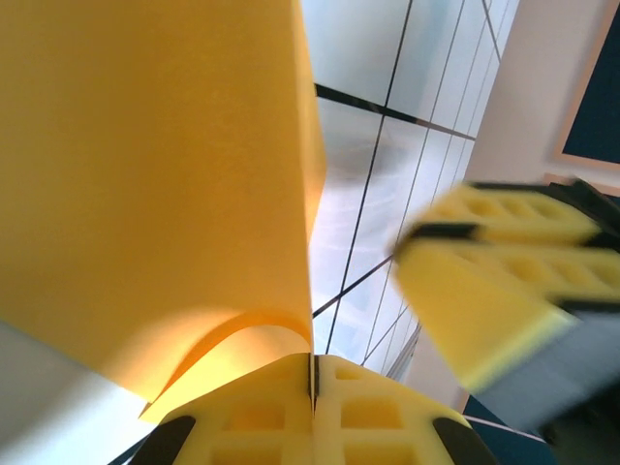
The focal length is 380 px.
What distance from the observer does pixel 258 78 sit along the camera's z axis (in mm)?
97

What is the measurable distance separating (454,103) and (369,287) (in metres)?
0.180

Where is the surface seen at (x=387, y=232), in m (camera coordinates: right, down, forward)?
(0.054, -0.001, 0.263)

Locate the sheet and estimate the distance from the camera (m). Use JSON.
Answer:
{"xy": [155, 174], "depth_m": 0.081}

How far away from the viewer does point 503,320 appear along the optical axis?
93 mm

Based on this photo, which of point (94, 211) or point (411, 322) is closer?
point (94, 211)

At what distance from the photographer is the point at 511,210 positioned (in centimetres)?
12.0

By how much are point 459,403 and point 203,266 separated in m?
0.693

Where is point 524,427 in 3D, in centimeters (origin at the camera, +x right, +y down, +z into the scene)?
(6.4, 5.7, 11.2)

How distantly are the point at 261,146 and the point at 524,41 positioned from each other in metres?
0.562

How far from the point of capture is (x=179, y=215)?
0.090 meters

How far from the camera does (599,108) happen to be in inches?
19.62

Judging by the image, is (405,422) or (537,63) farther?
(537,63)

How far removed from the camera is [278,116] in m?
0.108

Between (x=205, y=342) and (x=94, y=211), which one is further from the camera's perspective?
(x=205, y=342)

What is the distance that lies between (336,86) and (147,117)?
0.080 meters

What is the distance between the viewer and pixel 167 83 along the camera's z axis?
76 mm

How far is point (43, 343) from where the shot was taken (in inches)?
2.77
